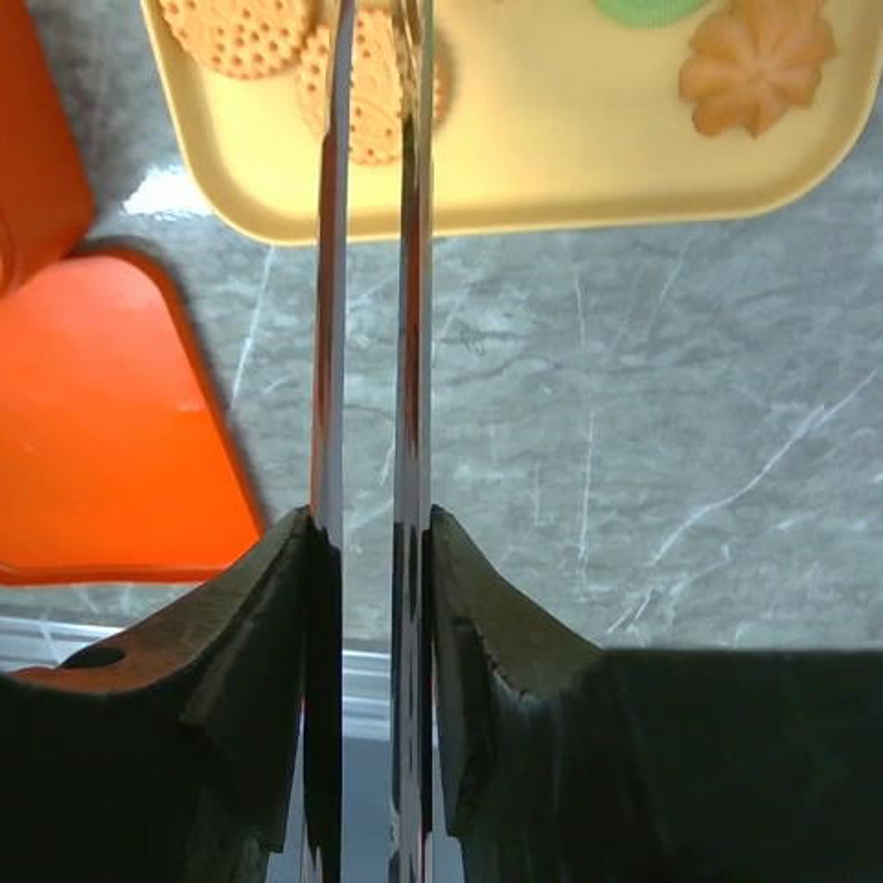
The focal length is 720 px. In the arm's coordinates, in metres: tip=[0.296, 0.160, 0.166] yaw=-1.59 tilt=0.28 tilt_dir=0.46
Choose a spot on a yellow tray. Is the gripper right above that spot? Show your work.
Yellow tray: pixel (569, 129)
Spot straight below the gripper: (440, 249)
Gap right in the image ~ 0.042 m
Gap up in the image ~ 0.044 m
Image right, in the arm's axes = (cos(yaw), sin(yaw)) = (cos(-1.59), sin(-1.59)) = (-0.019, -1.000)
Image up, in the arm's axes = (-sin(yaw), cos(yaw)) = (1.000, -0.019)
Move = gap right * image right + gap up * image up = 0.042 * (-0.019, -1.000) + 0.044 * (1.000, -0.019) = (0.043, -0.043) m
New position = tip + move = (0.296, 0.160) + (0.043, -0.043) = (0.339, 0.117) m
Distance to move = sqrt(0.043**2 + (-0.043)**2) = 0.061 m
Lined up (within 0.02 m)? 0.061 >= 0.02, so no
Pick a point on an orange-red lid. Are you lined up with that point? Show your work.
Orange-red lid: pixel (45, 418)
Spot straight below the gripper: (440, 249)
Gap right in the image ~ -0.190 m
Gap up in the image ~ -0.093 m
Image right, in the arm's axes = (cos(yaw), sin(yaw)) = (cos(-1.59), sin(-1.59)) = (-0.019, -1.000)
Image up, in the arm's axes = (-sin(yaw), cos(yaw)) = (1.000, -0.019)
Move = gap right * image right + gap up * image up = -0.190 * (-0.019, -1.000) + (-0.093) * (1.000, -0.019) = (-0.089, 0.192) m
New position = tip + move = (0.296, 0.160) + (-0.089, 0.192) = (0.207, 0.352) m
Distance to move = sqrt((-0.089)**2 + 0.192**2) = 0.212 m
Lined up (within 0.02 m)? 0.212 >= 0.02, so no
